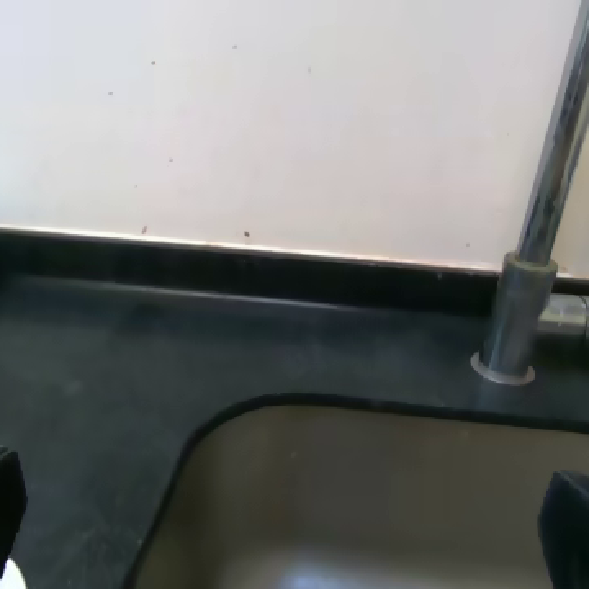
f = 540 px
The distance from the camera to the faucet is 379 mm.
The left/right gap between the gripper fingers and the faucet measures 174 mm to the right.
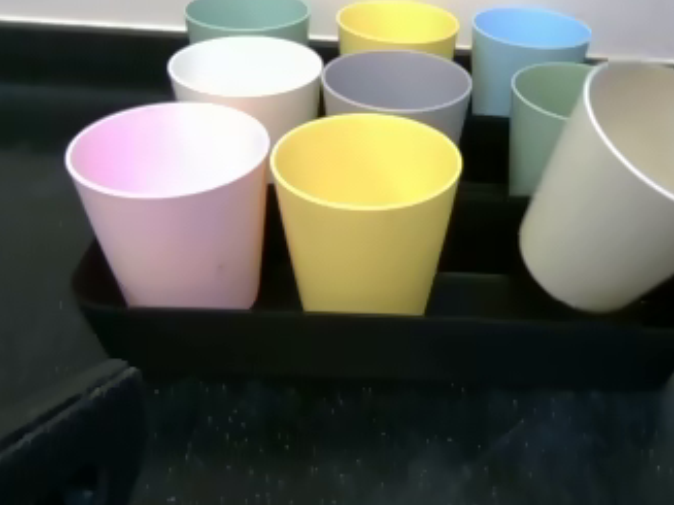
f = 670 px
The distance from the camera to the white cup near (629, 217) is 239 mm.
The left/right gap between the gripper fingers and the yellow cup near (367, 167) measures 40 mm to the left.
